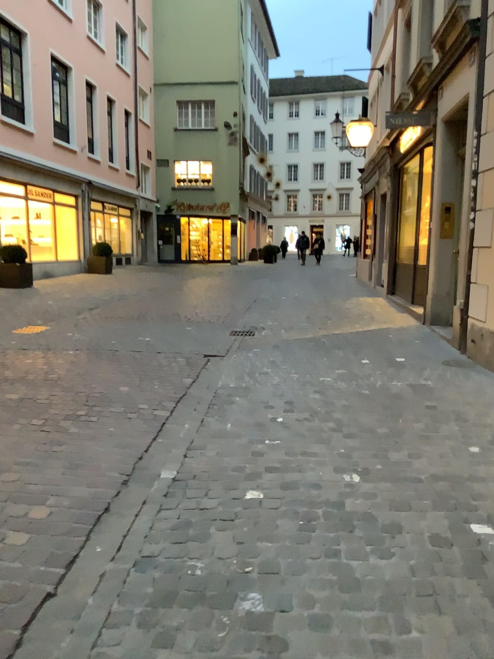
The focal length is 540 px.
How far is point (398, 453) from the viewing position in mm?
3162

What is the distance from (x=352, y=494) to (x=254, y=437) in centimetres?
91

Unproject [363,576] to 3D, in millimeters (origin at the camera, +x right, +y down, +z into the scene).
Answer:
(437, 950, 2029)

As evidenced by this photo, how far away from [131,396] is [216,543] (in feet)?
6.92

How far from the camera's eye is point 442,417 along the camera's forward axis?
3748 mm

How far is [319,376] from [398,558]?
8.99 feet

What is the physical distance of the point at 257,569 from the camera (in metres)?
2.08

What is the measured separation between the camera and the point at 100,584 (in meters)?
2.01

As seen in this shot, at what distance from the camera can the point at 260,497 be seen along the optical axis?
266cm

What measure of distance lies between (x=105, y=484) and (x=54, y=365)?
7.71 feet

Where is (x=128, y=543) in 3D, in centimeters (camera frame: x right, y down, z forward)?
(-49, 92, 227)

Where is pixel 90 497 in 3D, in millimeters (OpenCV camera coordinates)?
(-757, 848, 2637)

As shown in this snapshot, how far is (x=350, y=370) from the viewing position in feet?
16.4

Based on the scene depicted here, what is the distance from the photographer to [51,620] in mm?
1820

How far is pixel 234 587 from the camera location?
1.98 metres

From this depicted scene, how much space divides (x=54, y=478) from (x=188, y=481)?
69 cm

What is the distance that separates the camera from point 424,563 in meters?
2.10
